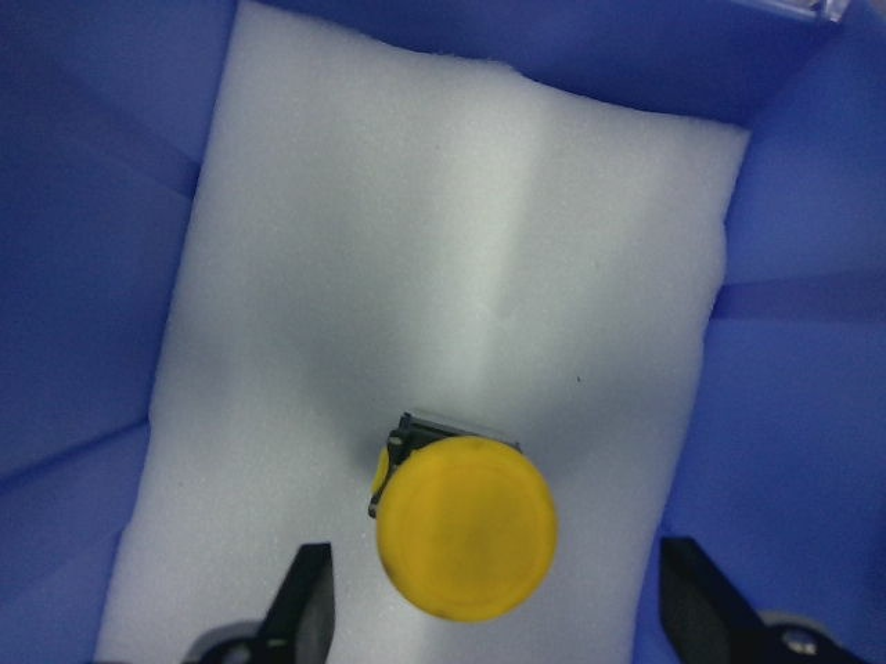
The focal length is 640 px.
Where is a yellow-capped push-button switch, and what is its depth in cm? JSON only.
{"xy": [465, 523], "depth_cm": 13.5}
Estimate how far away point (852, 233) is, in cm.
16.0
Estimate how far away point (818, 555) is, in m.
0.148
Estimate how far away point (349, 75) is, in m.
0.205
